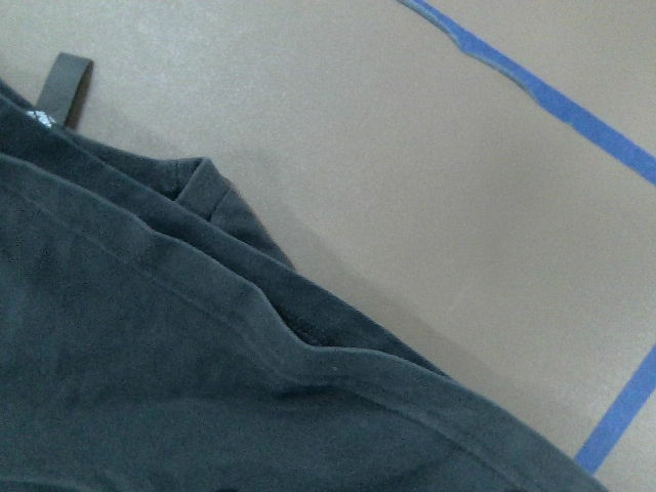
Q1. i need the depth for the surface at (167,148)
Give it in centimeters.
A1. 21.3

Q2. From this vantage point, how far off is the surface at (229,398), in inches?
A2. 7.5

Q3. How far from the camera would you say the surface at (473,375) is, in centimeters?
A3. 19.8

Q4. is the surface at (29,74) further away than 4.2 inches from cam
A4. Yes.

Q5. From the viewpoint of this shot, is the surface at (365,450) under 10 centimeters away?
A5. No.

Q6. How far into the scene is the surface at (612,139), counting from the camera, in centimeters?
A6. 20.2

